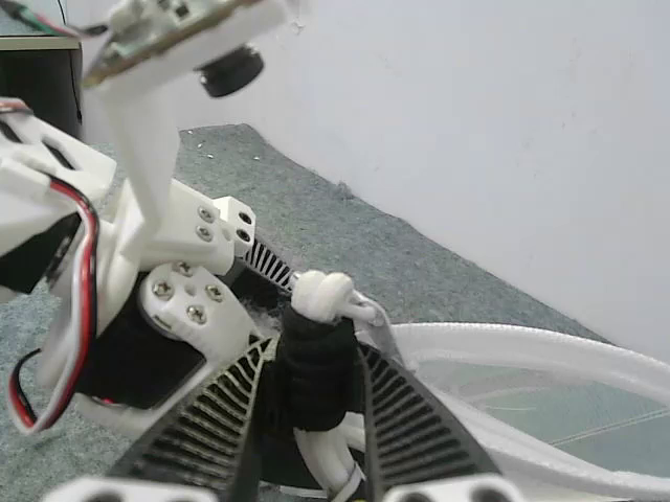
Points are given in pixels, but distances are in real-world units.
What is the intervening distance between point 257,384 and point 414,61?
0.552 metres

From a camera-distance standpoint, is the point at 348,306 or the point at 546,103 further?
the point at 546,103

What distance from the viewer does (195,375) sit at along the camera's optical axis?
0.136m

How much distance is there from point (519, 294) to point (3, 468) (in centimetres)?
47.9

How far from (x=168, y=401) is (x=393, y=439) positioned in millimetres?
79

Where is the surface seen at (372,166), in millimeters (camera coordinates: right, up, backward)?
(40, 122, -679)

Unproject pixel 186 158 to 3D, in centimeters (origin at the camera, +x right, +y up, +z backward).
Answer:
(-23.3, 13.7, -69.8)

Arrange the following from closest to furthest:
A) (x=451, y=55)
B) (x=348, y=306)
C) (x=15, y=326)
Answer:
(x=348, y=306), (x=15, y=326), (x=451, y=55)

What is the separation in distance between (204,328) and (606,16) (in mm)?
482

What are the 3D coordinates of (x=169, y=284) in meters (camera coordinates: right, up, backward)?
(-0.049, -0.009, -0.132)

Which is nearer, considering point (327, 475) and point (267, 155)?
point (327, 475)

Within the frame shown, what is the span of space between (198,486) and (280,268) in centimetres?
11.6

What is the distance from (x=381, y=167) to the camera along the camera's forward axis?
0.670 meters

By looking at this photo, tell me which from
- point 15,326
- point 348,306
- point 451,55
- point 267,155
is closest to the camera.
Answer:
point 348,306

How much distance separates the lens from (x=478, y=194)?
0.583m

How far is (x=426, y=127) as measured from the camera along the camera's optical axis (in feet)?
1.974

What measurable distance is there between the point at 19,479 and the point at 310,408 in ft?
0.834

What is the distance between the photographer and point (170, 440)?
3.50 inches

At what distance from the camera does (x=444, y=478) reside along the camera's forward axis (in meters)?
0.079

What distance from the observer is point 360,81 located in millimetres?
647

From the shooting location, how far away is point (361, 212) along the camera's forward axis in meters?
0.629

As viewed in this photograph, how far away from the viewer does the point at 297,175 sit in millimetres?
707

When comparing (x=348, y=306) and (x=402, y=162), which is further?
(x=402, y=162)
